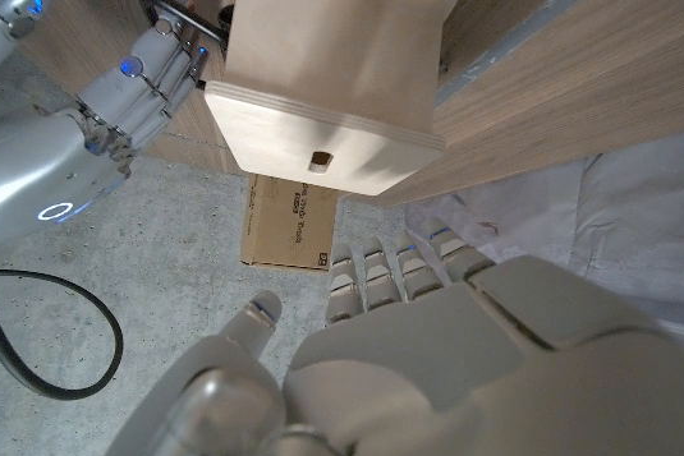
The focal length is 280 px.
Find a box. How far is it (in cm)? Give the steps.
Location: (290, 206)
Edges: (244, 218), (333, 230)
Span in the image = √((333 − 244)² + (230 − 218)²) = 90 px
Physical span ≈ 15.2 cm
Depth = focal length × physical span / span in the image = 280 × 15.2 / 90 = 47.3 cm
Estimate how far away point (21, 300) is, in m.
0.648
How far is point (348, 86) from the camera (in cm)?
17.8
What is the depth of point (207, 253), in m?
0.774
